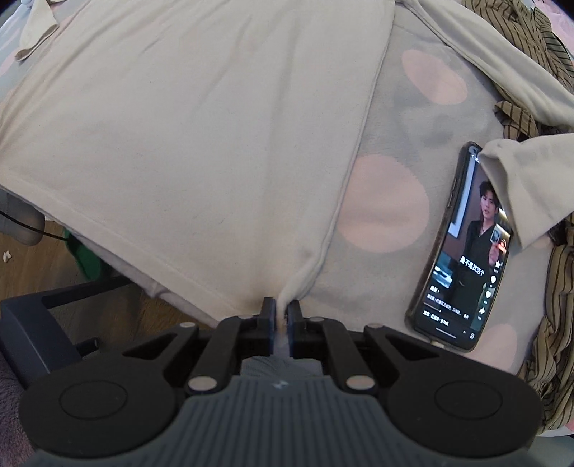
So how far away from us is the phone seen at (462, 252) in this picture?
Approximately 17.2 cm
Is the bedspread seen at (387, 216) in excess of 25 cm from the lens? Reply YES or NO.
NO
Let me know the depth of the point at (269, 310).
Approximately 11.4 cm
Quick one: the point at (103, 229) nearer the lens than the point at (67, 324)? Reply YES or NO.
YES
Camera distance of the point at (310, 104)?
Approximately 18.4 cm
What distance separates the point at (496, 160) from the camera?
Approximately 17.1 cm
